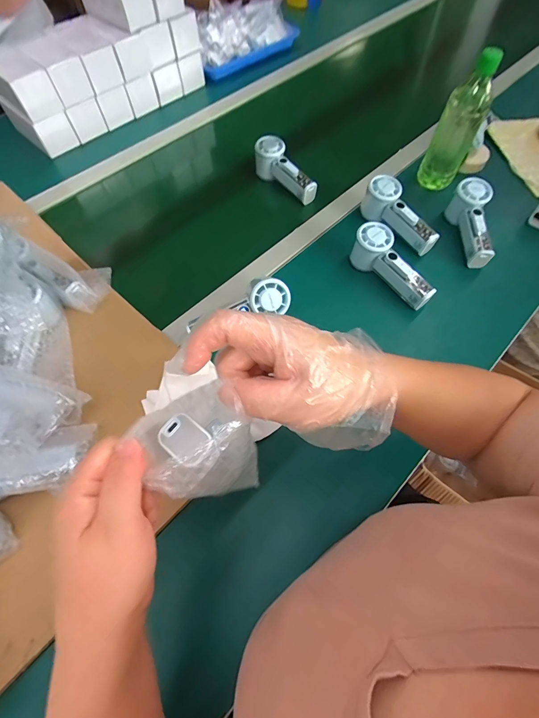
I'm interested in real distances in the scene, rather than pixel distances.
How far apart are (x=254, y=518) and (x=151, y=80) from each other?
3.063ft

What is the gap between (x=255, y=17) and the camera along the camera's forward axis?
89.7 centimetres

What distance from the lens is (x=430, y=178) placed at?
2.104ft

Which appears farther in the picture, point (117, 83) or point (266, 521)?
point (117, 83)

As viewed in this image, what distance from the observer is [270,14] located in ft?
2.946

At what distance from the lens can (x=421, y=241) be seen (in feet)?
1.820

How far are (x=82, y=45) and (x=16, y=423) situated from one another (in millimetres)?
763

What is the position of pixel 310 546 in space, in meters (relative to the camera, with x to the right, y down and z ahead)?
(0.053, 0.241, 0.434)

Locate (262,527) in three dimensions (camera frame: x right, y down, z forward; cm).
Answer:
(-0.9, 21.7, 43.7)

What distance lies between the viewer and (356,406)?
0.222 m

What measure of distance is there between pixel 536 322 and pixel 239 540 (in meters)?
0.797

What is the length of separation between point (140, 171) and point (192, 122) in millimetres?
262

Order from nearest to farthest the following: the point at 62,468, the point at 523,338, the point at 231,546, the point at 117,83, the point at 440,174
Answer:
the point at 62,468 → the point at 231,546 → the point at 440,174 → the point at 117,83 → the point at 523,338

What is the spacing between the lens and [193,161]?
982 millimetres

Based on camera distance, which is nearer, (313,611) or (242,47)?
(313,611)

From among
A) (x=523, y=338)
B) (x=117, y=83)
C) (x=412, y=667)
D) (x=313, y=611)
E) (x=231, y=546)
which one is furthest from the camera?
(x=523, y=338)

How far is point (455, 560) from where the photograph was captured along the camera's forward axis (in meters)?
0.223

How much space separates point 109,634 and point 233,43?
3.915 ft

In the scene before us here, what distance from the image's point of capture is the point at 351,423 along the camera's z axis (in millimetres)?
223

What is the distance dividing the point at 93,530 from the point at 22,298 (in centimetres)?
37.9

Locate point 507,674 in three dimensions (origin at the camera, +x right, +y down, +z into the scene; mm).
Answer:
(120, 159, 170)

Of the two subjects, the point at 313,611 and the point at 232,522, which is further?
the point at 232,522

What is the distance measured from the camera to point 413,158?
2.185 feet
